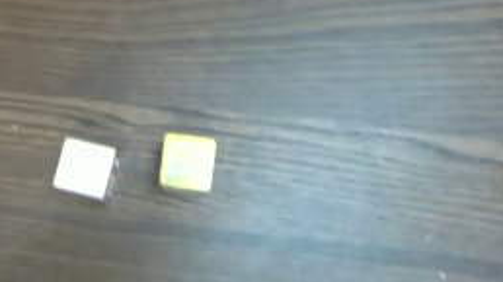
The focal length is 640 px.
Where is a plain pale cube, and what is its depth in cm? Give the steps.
Position in the image: (84, 168)
Endpoints: (57, 162), (115, 176)
Apparent span = √((115 - 57)² + (176 - 162)²) = 60 px
Physical span ≈ 3.5 cm
Depth = focal length × physical span / apparent span = 640 × 3.5 / 60 = 37.3 cm
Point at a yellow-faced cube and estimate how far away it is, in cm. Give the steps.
Position in the image: (188, 164)
Endpoints: (158, 159), (213, 166)
Apparent span = √((213 - 158)² + (166 - 159)²) = 55 px
Physical span ≈ 3.1 cm
Depth = focal length × physical span / apparent span = 640 × 3.1 / 55 = 36.1 cm
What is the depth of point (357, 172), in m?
0.386
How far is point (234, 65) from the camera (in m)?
0.407
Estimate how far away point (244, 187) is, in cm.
38.7
